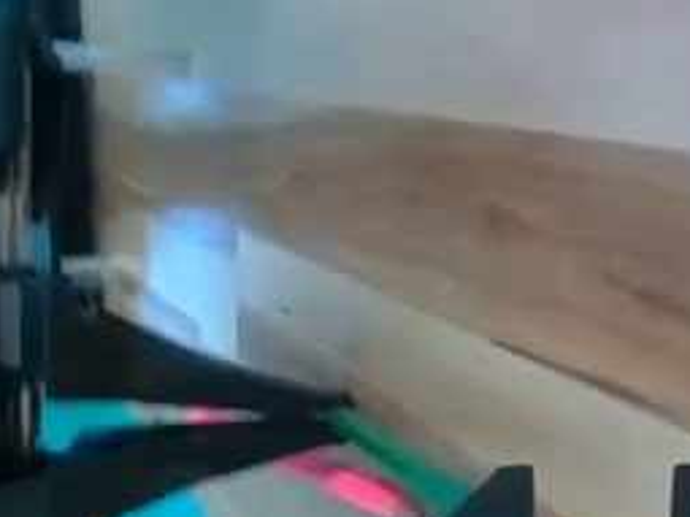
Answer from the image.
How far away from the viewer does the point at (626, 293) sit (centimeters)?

I'd say 14.7 centimeters.

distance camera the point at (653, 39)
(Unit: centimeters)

Its depth is about 14.0 centimeters.

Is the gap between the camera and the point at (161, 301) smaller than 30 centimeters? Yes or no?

no

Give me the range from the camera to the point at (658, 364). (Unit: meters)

About 0.140 meters from the camera.

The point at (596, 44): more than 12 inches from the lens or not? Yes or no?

no

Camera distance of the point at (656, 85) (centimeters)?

I'd say 14.0 centimeters.

